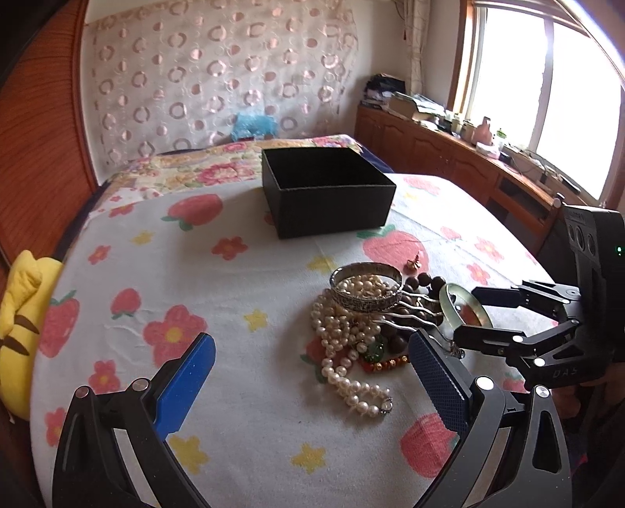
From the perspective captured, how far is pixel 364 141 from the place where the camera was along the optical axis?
1.995 meters

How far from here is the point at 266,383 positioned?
142mm

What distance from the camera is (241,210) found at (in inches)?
10.92

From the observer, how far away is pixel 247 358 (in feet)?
0.499

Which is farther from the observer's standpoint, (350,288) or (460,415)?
(350,288)

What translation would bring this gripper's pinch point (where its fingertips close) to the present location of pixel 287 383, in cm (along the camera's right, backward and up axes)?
(-1.6, -1.2, -4.2)

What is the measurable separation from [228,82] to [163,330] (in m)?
2.040

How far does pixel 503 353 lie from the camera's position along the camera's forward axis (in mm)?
112

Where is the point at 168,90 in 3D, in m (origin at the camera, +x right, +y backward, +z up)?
(-1.116, -1.238, 1.366)

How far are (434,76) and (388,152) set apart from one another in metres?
0.893

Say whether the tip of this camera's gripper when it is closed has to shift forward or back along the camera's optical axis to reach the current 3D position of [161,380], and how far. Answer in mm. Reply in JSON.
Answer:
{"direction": "back", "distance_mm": 64}

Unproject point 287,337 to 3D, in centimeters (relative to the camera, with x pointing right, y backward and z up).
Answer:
(-1.8, -16.8, -5.2)

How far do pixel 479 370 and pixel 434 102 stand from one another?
2218 mm

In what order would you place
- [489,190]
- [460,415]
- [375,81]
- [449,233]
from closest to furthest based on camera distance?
[460,415], [449,233], [489,190], [375,81]

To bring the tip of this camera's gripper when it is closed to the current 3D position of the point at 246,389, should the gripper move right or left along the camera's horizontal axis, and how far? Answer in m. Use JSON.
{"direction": "left", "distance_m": 0.042}

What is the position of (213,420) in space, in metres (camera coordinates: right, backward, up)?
(-0.062, -0.118, -0.096)

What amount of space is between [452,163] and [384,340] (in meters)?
1.500

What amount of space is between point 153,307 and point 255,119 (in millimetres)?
2015

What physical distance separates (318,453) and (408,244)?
22.6cm

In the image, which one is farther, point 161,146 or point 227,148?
point 161,146

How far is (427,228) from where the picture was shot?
28.9cm

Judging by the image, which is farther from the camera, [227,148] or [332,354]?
[227,148]

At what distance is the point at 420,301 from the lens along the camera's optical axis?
18.6cm

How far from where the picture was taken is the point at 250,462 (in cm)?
10.2

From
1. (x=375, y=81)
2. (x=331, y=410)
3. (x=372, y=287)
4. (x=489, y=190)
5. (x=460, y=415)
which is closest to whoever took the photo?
(x=460, y=415)

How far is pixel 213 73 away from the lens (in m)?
1.302

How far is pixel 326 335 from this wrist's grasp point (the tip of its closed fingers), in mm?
34
